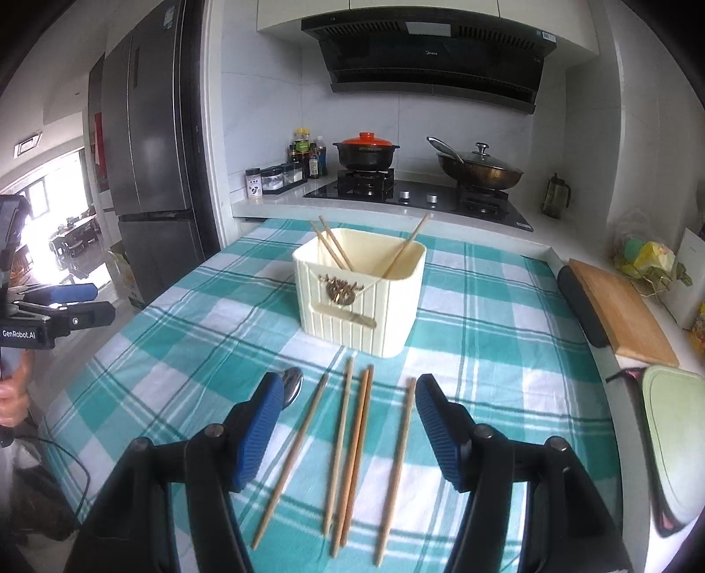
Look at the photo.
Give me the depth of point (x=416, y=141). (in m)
1.034 m

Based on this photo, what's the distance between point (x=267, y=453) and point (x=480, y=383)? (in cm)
28.0 cm

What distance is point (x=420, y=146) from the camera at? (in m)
1.039 m

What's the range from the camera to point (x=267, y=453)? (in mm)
252 mm

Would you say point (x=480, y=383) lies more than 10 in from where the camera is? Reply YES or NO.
YES

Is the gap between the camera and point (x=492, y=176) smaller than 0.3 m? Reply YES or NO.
NO

